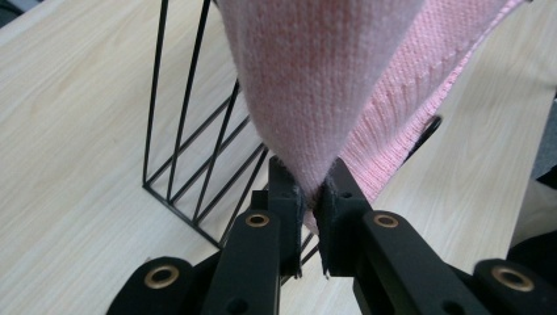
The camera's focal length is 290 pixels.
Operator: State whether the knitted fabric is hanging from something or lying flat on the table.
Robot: Hanging, draped
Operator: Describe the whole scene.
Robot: A black gripper pinches the lower edge of a pink knitted item above a light wood-grain surface. A black wire frame with crisscrossing bars stands behind the fabric. Part of a dark area is visible at the right edge.
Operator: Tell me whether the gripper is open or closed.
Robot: Closed on the fabric
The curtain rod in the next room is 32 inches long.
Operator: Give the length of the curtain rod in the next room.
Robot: 32 inches
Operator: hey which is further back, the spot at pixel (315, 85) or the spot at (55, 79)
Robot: the spot at (55, 79)
